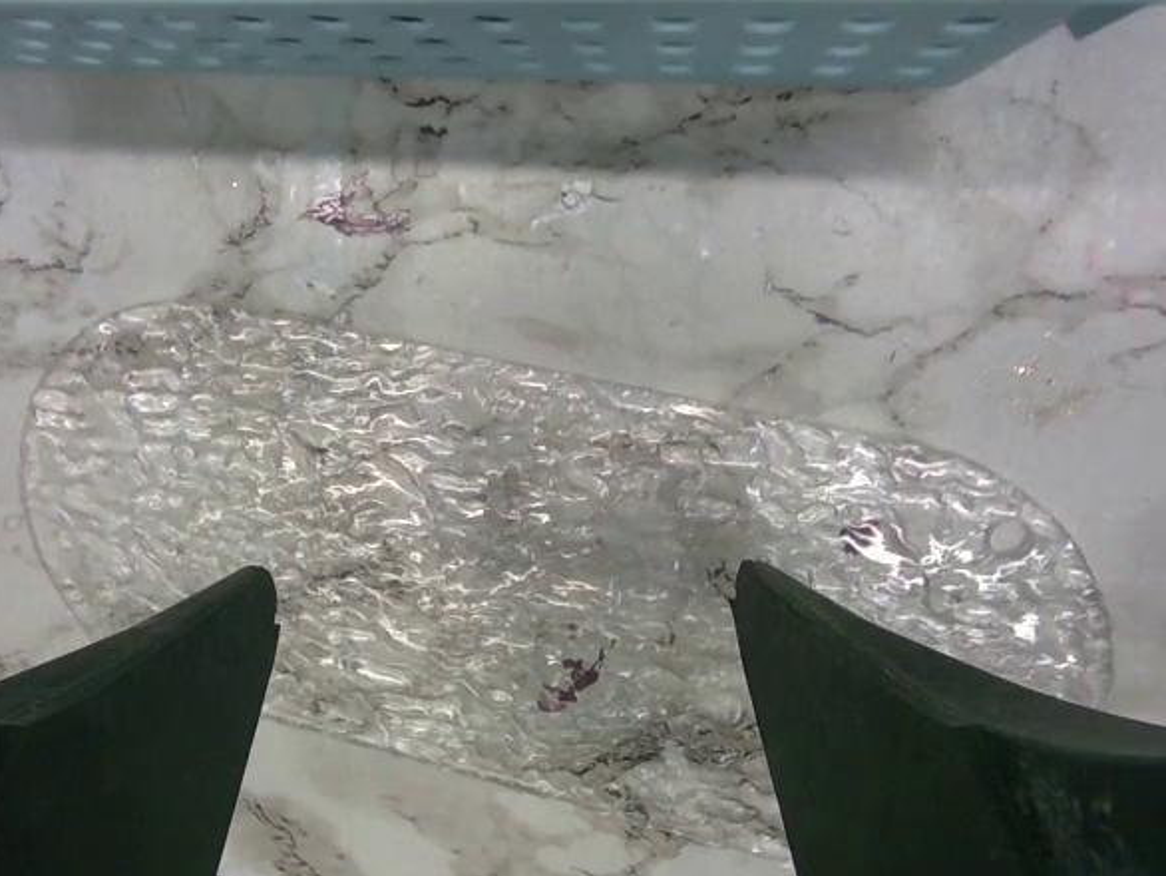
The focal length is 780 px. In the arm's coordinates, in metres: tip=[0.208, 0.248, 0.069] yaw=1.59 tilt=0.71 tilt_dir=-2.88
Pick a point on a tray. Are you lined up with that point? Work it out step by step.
Tray: at (492, 36)
Where the gripper would land if lowered vertically: (558, 519)
Gap right in the image ≈ -0.004 m
Gap up in the image ≈ 0.103 m
Image right, in the arm's axes = (cos(yaw), sin(yaw)) = (cos(1.59), sin(1.59)) = (-0.019, 1.000)
Image up, in the arm's axes = (-sin(yaw), cos(yaw)) = (-1.000, -0.019)
Move = gap right · image right + gap up · image up = -0.004 · (-0.019, 1.000) + 0.103 · (-1.000, -0.019) = (-0.103, -0.006) m
New position = tip + move = (0.208, 0.248) + (-0.103, -0.006) = (0.105, 0.242) m
Length of the move = √((-0.103)² + (-0.006)²) = 0.103 m
Lined up (within 0.02 m)? 0.103 ≥ 0.02, so no
